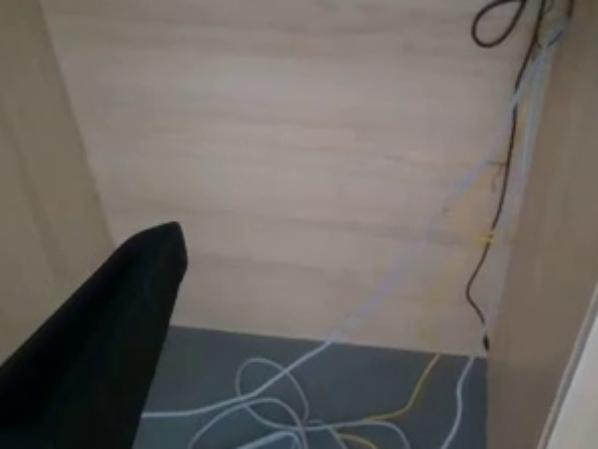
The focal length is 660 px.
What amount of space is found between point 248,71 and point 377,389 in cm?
62.6

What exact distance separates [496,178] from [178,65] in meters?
0.514

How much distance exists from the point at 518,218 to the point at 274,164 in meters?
0.406

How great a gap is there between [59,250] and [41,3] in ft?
1.236

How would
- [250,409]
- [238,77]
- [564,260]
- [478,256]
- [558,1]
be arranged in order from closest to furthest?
1. [564,260]
2. [558,1]
3. [238,77]
4. [478,256]
5. [250,409]

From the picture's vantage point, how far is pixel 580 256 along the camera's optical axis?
62.2 centimetres

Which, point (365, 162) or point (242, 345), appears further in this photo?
point (242, 345)

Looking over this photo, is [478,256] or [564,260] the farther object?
[478,256]

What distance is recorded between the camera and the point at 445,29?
36.57 inches

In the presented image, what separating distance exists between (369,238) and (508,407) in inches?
15.09

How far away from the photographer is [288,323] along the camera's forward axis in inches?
53.46

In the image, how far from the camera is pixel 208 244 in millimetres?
1269

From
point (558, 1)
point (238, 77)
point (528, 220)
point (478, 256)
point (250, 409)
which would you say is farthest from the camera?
point (250, 409)

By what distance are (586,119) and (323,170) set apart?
1.709ft

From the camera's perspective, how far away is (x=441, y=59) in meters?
0.956

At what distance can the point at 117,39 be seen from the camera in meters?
1.052

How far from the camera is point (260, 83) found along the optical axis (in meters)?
1.044

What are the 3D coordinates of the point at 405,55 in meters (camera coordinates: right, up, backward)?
(0.155, 0.241, -0.964)

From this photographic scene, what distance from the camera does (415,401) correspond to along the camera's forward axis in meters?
1.231

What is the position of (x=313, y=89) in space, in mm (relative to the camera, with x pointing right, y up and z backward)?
(25, 201, -1029)

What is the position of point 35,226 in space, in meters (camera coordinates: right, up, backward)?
(-0.392, -0.006, -1.083)

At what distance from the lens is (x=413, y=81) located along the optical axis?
3.231 ft

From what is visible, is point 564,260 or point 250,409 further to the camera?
point 250,409
